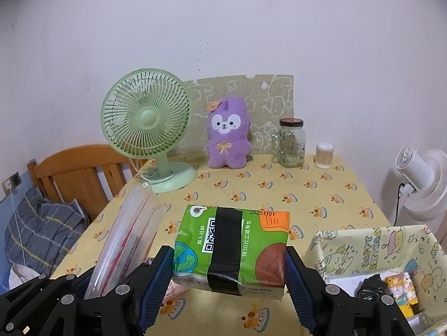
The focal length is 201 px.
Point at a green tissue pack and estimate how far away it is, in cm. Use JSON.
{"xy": [233, 246], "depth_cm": 11.3}
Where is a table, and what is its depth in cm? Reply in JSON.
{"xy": [327, 184], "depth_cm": 47.8}
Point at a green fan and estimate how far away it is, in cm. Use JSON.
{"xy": [147, 128], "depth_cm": 39.0}
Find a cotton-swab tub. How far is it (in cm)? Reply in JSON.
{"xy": [324, 155], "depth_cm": 53.7}
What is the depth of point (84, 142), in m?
0.712
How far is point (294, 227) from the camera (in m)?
0.360
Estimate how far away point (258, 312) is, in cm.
23.0
